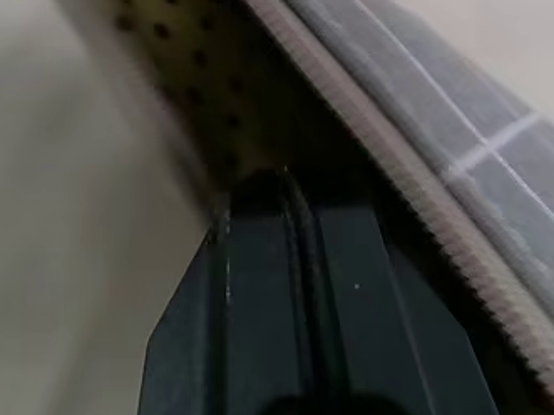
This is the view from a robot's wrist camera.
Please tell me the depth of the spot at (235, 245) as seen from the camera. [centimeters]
7.1
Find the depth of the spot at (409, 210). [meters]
0.076
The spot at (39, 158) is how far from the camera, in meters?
0.183
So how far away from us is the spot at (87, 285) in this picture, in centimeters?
16.2
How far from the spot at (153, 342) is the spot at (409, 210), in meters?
0.031
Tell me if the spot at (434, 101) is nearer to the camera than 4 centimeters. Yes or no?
no
